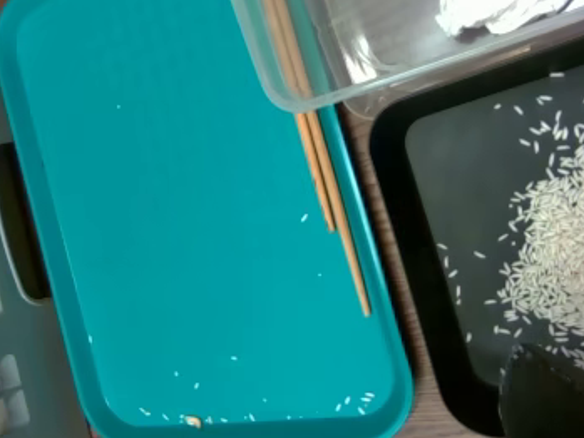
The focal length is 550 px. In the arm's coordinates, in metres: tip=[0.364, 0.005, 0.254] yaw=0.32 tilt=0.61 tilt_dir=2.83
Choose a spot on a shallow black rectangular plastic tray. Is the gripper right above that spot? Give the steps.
Shallow black rectangular plastic tray: pixel (454, 164)
Spot straight below the gripper: (459, 199)
Error right in the picture: about -0.004 m
Error up in the picture: about 0.021 m
Picture right, in the arm's axes = (cos(yaw), sin(yaw)) = (cos(0.32), sin(0.32)) = (0.949, 0.315)
Picture up, in the arm's axes = (-sin(yaw), cos(yaw)) = (-0.315, 0.949)
Move = error right * picture right + error up * picture up = -0.004 * (0.949, 0.315) + 0.021 * (-0.315, 0.949) = (-0.010, 0.019) m
New position = tip + move = (0.364, 0.005) + (-0.010, 0.019) = (0.354, 0.024) m
Length of the move = sqrt((-0.010)^2 + 0.019^2) = 0.021 m
Lined up (within 0.02 m)? 0.021 >= 0.02, so no
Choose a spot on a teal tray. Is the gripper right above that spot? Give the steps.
Teal tray: pixel (220, 333)
Spot straight below the gripper: (459, 199)
Error right in the picture: about -0.168 m
Error up in the picture: about -0.115 m
Picture right, in the arm's axes = (cos(yaw), sin(yaw)) = (cos(0.32), sin(0.32)) = (0.949, 0.315)
Picture up, in the arm's axes = (-sin(yaw), cos(yaw)) = (-0.315, 0.949)
Move = error right * picture right + error up * picture up = -0.168 * (0.949, 0.315) + (-0.115) * (-0.315, 0.949) = (-0.123, -0.162) m
New position = tip + move = (0.364, 0.005) + (-0.123, -0.162) = (0.241, -0.157) m
Length of the move = sqrt((-0.123)^2 + (-0.162)^2) = 0.203 m
Lined up (within 0.02 m)? 0.203 >= 0.02, so no
